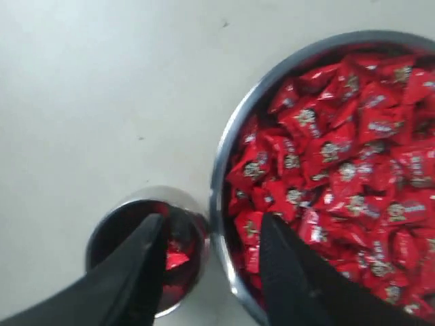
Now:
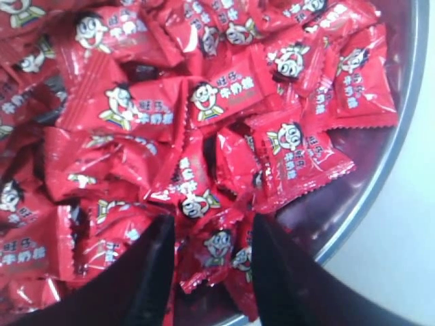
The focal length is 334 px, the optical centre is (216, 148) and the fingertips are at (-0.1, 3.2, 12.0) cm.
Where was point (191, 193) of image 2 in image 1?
[378, 260]
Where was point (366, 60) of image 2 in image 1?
out of view
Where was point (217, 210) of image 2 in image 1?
[392, 274]
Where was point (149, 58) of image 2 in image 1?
[372, 184]
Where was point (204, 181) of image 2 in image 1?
[387, 256]
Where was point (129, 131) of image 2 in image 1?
[357, 216]
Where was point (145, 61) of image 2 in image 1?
[371, 186]
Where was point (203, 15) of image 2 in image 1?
[399, 170]
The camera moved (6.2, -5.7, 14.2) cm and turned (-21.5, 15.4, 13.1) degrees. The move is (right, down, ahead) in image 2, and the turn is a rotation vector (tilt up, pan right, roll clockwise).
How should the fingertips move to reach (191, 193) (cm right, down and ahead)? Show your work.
In image 1: (378, 260)
Lens distortion: small
With the camera's turn undone = (378, 260) rotated by (21.5, -15.4, -13.1) degrees = (279, 102)
Disparity in y = 102 - 193 = -91 px
Pixels from centre = 102 - 148 = -46 px
Depth = (focal length * move down - pixels from centre * move ahead) / disparity = (334 * (-5.7) - (-46) * 14.2) / (-91) = (-1903.8 - (-653.2)) / (-91) = -1250.6 / (-91) = 13.7 cm
Right of the camera = (x - centre x) * depth / focal length = (191 - 216) * 13.7 / 334 = -1.0 cm
Down from the camera = (y - centre y) * depth / focal length = (193 - 148) * 13.7 / 334 = 1.8 cm
Offset = (right, down, depth) - fingertips = (-1.0, 1.8, 13.7) - (-0.1, 3.2, 12.0) = (-0.9, -1.4, 1.7) cm
Between the fingers? no
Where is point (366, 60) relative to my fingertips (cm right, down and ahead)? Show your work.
In image 1: out of view, so can't triangulate
Estimated depth ~ 14.7 cm
Right of the camera = (x - centre x) * depth / focal length = (366 - 216) * 14.7 / 334 = 6.6 cm
Down from the camera = (y - centre y) * depth / focal length = (60 - 148) * 14.7 / 334 = -3.9 cm
Offset = (right, down, depth) - fingertips = (6.6, -3.9, 14.7) - (-0.1, 3.2, 12.0) = (6.7, -7.1, 2.7) cm
Between the fingers? no
